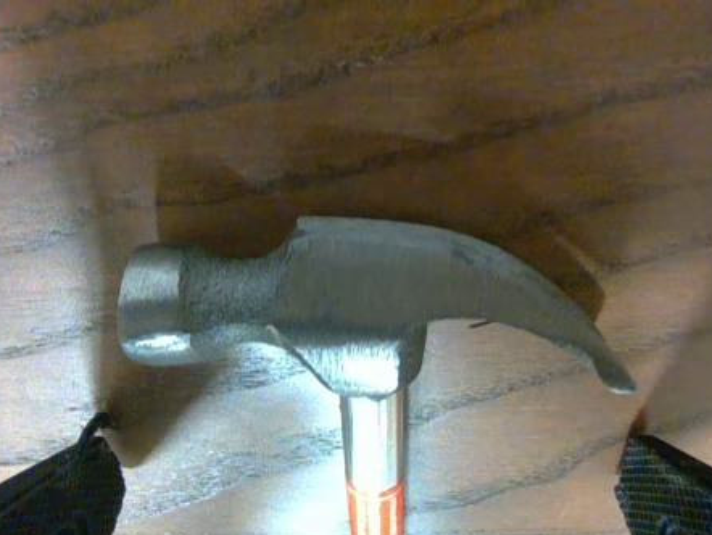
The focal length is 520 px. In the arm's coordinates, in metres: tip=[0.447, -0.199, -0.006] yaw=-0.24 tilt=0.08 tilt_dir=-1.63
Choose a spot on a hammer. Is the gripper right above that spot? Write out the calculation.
Hammer: pixel (340, 298)
Going straight down, the gripper lands at: (364, 479)
Offset right in the image ≈ -0.002 m
Offset up in the image ≈ 0.044 m
Image right, in the arm's axes = (cos(yaw), sin(yaw)) = (cos(-0.24), sin(-0.24)) = (0.971, -0.238)
Image up, in the arm's axes = (-sin(yaw), cos(yaw)) = (0.238, 0.971)
Move = offset right × image right + offset up × image up = -0.002 × (0.971, -0.238) + 0.044 × (0.238, 0.971) = (0.009, 0.043) m
Target = tip + move = (0.447, -0.199) + (0.009, 0.043) = (0.456, -0.156) m
Distance to move = √(0.009² + 0.043²) = 0.044 m
Lined up (within 0.02 m)? 0.044 ≥ 0.02, so no
